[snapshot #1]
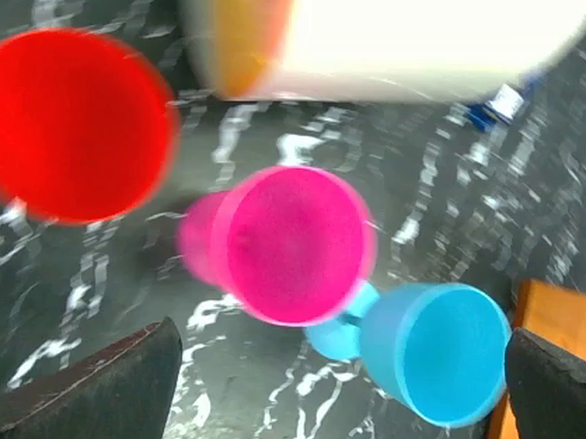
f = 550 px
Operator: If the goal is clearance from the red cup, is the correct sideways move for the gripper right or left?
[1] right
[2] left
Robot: 1
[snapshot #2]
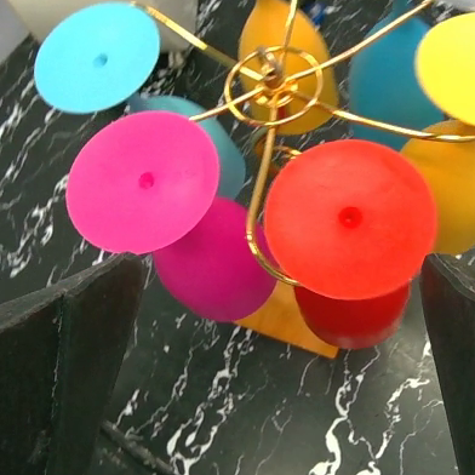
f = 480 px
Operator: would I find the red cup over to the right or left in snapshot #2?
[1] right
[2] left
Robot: 1
